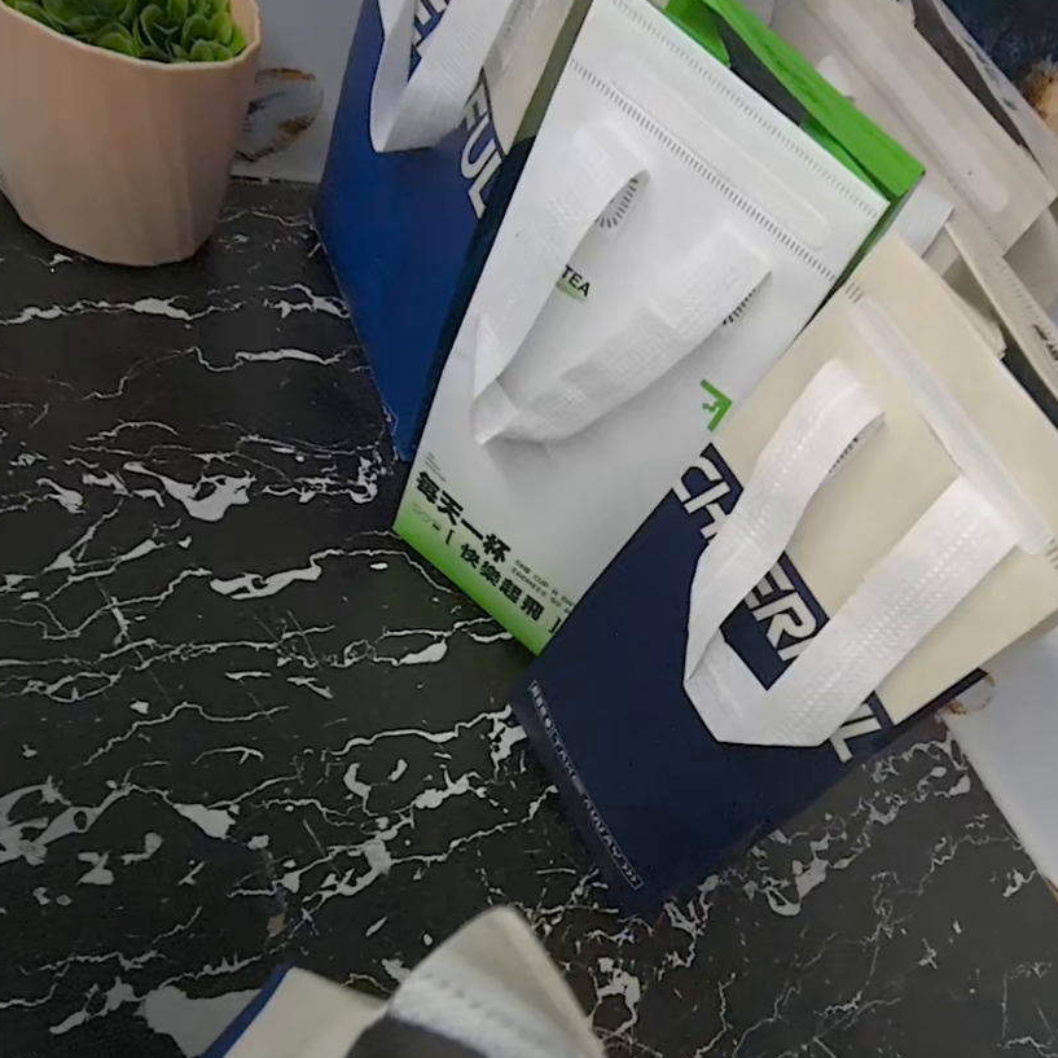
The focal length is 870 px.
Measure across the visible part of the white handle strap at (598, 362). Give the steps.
Physical size ~ 13.4 cm
Edge pixels: (483, 443), (761, 250)
Size in pixels = sqrt((761 - 483)**2 + (443 - 250)**2) = 338 px
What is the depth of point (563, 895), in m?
0.41
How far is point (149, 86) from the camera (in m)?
0.40
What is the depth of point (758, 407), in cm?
30.7
